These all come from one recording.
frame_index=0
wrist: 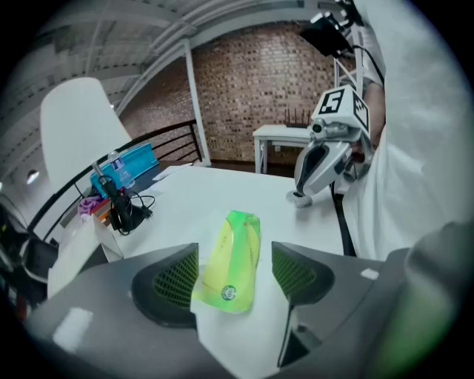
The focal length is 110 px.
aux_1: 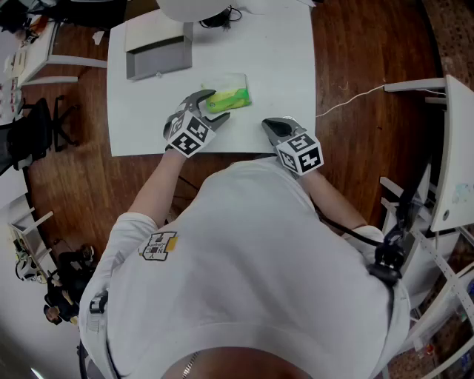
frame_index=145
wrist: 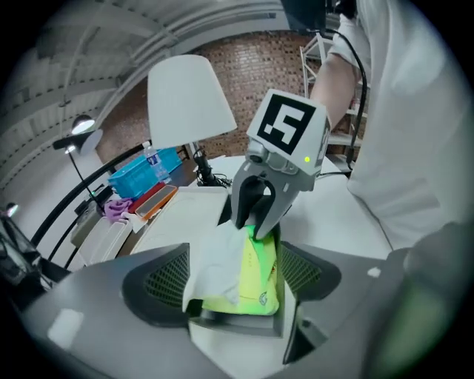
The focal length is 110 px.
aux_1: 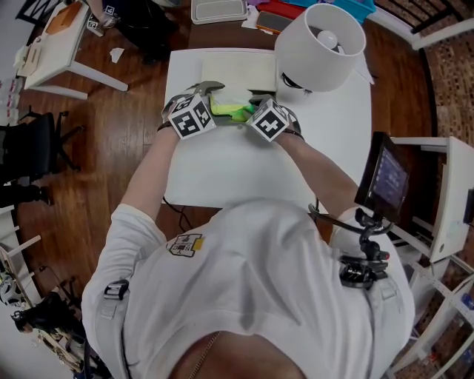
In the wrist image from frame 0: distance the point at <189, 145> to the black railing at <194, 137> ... 0.27 metres
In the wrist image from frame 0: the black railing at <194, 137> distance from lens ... 2.05 metres
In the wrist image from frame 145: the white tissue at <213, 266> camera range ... 0.12 metres
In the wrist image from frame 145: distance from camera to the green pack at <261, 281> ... 0.11 metres
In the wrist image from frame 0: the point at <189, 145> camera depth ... 2.23 metres
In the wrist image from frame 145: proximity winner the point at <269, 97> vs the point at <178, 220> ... The point at <269, 97>
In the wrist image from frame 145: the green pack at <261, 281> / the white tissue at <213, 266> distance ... 0.06 metres
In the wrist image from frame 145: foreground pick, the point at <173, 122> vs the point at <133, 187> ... The point at <173, 122>
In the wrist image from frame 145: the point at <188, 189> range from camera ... 0.27 metres
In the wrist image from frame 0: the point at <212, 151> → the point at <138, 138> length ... 1.42 metres
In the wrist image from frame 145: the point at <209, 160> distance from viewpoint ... 0.65 metres
